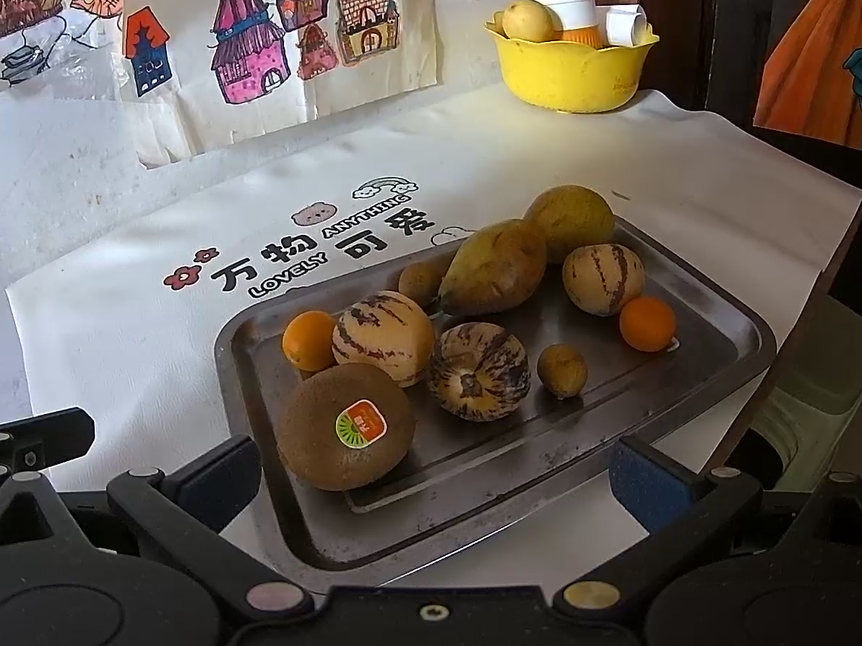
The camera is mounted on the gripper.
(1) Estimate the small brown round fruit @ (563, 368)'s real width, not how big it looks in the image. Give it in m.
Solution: 0.029
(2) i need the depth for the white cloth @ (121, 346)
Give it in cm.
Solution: 33.6
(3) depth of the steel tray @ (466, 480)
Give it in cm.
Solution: 24.8
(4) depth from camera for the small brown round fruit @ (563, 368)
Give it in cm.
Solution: 26.9
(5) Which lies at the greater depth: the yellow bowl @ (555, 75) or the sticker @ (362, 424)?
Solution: yellow bowl
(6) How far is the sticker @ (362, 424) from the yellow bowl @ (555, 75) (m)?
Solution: 0.476
